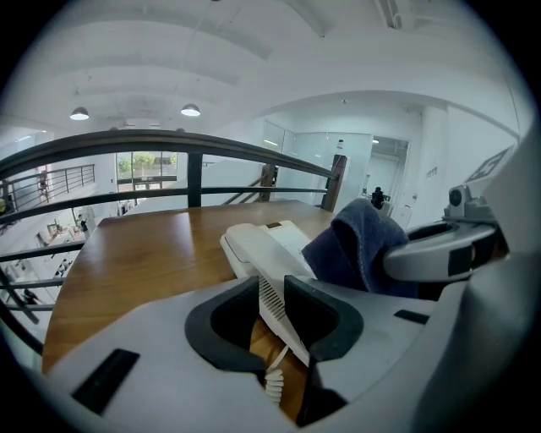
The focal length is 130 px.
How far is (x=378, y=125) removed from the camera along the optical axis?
271.1 centimetres

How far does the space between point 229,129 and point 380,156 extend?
5.620m

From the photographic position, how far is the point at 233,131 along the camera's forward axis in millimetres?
4058

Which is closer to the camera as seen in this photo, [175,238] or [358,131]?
[175,238]

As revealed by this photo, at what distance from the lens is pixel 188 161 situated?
0.454 m

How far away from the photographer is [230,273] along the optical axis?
218 millimetres

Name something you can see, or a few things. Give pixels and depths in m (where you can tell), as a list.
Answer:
- white telephone [258,250]: 0.145 m
- coiled cord [275,380]
- dark railing [169,144]: 0.360 m
- wooden table [135,254]
- cloth [351,245]: 0.088 m

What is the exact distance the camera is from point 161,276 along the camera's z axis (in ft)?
0.558

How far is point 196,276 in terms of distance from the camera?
19.5 centimetres

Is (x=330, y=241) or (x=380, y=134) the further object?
(x=380, y=134)

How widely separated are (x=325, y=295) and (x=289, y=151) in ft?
19.489

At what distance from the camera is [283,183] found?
17.614 feet

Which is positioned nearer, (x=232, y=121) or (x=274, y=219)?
(x=274, y=219)

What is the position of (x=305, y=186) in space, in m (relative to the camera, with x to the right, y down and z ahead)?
(1.239, -1.141, 4.734)

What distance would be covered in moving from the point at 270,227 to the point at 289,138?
227.92 inches

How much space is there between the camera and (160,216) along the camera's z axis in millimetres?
360

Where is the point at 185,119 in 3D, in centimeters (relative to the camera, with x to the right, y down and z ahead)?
(-351.1, -387.4, 377.9)

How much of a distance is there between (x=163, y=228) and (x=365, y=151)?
5.019 meters
